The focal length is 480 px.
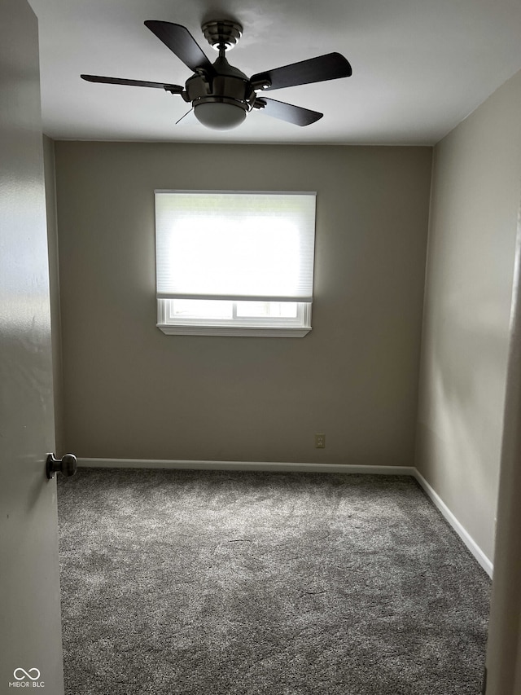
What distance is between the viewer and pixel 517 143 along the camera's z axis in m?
2.36

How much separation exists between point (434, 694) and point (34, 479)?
5.42 feet

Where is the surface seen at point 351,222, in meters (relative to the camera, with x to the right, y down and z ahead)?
(0.69, -0.95, 3.65)

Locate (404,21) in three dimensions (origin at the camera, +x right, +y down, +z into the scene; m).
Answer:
(0.57, -1.28, 1.90)

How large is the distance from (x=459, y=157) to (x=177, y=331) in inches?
91.2

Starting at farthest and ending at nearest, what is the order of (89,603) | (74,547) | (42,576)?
(74,547) → (89,603) → (42,576)

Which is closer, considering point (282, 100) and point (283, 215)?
point (282, 100)

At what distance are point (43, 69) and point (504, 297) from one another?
258 cm

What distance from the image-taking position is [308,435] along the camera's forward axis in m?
3.88

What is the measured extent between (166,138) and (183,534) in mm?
2733

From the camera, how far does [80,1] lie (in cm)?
178

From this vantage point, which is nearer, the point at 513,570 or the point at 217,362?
the point at 513,570

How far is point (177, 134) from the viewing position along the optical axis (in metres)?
3.41

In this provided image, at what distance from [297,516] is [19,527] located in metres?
2.37

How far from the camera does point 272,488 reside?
3582 millimetres

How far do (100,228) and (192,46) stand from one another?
7.55 ft

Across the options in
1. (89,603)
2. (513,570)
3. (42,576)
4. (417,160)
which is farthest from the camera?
(417,160)

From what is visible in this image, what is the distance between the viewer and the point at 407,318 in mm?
3750

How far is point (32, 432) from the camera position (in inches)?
43.1

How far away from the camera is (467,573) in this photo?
8.36 ft

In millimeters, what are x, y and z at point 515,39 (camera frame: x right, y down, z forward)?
(1067, -1286, 2012)

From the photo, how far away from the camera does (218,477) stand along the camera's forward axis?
12.3ft

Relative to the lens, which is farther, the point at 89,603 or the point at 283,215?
the point at 283,215
